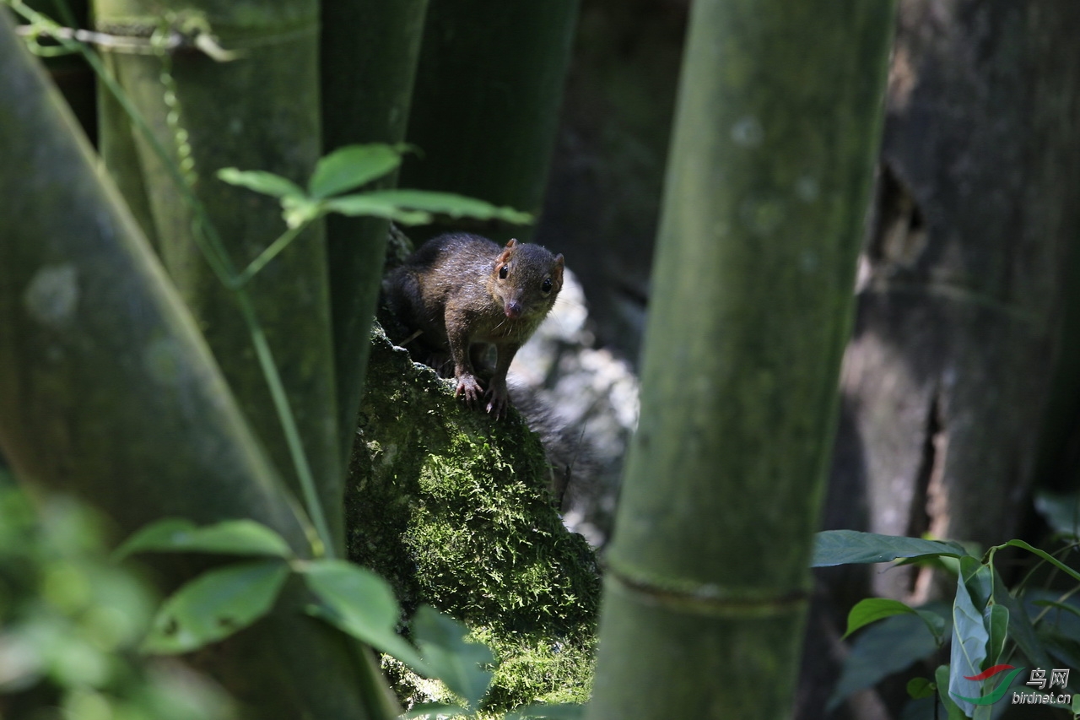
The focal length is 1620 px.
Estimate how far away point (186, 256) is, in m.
0.92
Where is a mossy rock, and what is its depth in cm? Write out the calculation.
Position in the image: (469, 531)
Edges: (371, 339), (575, 700)
Span in the image = √((575 − 371)² + (700 − 339)²) = 415 px
Real span ≈ 35.7 cm
Distance from the camera = focal length × real span / span in the image = 1620 × 35.7 / 415 = 139.4 cm
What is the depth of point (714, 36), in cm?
86.1
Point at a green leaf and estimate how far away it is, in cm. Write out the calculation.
Position in the image: (207, 538)
Edges: (128, 538), (286, 543)
Span in the image = √((286 − 128)² + (543 − 538)²) = 158 px
Real span ≈ 7.9 cm
Distance from the camera = focal length × real span / span in the image = 1620 × 7.9 / 158 = 81.0 cm
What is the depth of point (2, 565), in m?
0.71
